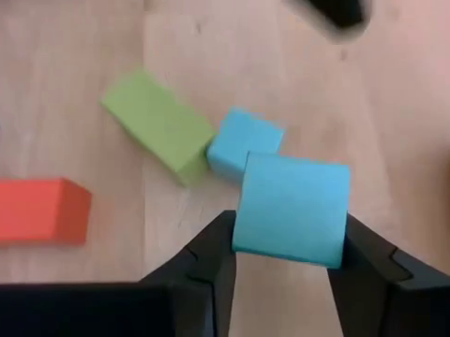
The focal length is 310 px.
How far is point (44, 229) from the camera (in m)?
0.136
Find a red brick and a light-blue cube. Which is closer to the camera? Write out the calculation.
Red brick: at (15, 211), depth ≈ 13.9 cm
Light-blue cube: at (290, 208), depth ≈ 8.3 cm
Depths: 8.3 < 13.9
Closer to the camera: light-blue cube
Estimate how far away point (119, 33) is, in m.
0.208
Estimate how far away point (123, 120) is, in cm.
15.3
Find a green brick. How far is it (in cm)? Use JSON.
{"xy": [158, 125], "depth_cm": 15.2}
